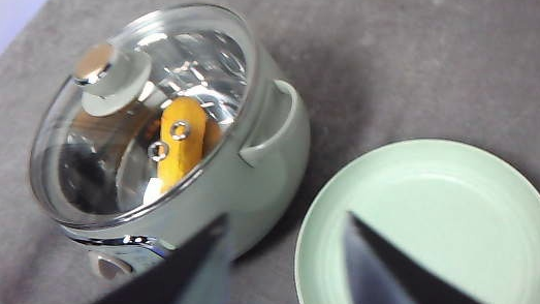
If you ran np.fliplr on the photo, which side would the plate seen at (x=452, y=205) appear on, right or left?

left

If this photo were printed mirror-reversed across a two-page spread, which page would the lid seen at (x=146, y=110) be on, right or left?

right

